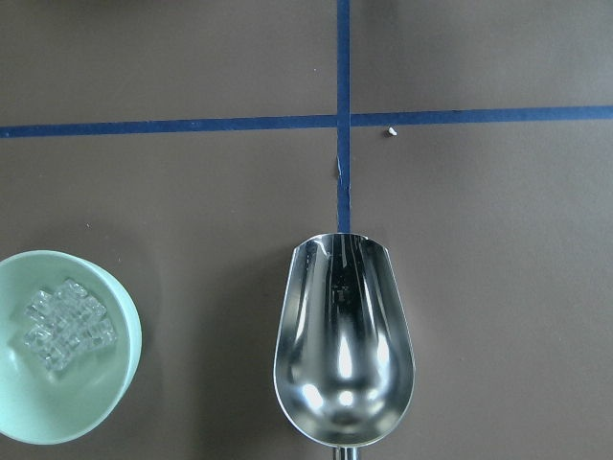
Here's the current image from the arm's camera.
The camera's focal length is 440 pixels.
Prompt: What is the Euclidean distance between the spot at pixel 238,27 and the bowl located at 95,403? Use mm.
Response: 320 mm.

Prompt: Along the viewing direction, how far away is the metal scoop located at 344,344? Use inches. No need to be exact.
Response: 12 in.

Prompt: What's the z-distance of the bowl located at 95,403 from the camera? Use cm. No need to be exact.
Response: 34 cm.

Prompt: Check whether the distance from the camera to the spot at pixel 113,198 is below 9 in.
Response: No.

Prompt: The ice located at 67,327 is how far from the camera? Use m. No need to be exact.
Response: 0.36 m.

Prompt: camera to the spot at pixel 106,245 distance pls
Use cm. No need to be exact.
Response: 37 cm.

